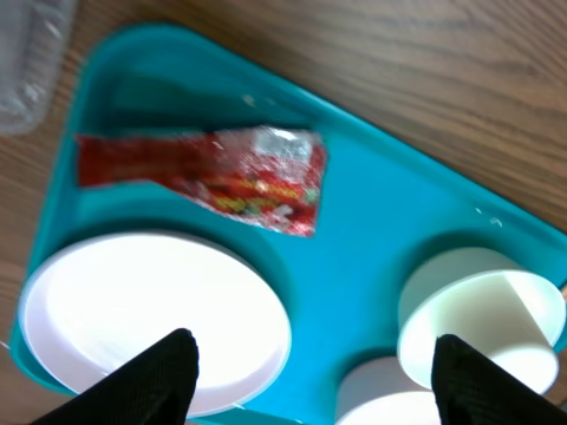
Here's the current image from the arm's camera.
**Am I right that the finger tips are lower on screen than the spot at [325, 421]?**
no

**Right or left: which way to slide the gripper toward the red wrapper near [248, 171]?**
left

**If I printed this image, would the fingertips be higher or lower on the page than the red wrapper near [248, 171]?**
lower

